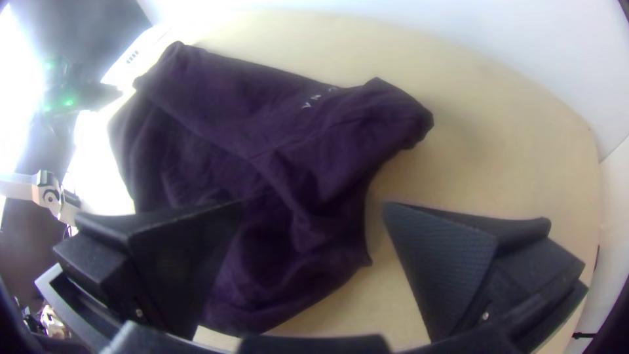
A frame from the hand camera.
distance from camera to the dark t-shirt seen at <216, 111> (cm) = 28.6
the spot at pixel <293, 273>-to-spot at pixel <373, 261> depth gap (cm) = 3.2
the spot at pixel <255, 115> to the dark t-shirt seen at <216, 111> straight line (cm) = 6.4
distance from camera to the spot at pixel <504, 185> (cm) = 18.9
the spot at pixel <455, 71> range from camera (cm) = 27.6
depth of the spot at pixel <396, 13> (cm) = 39.9
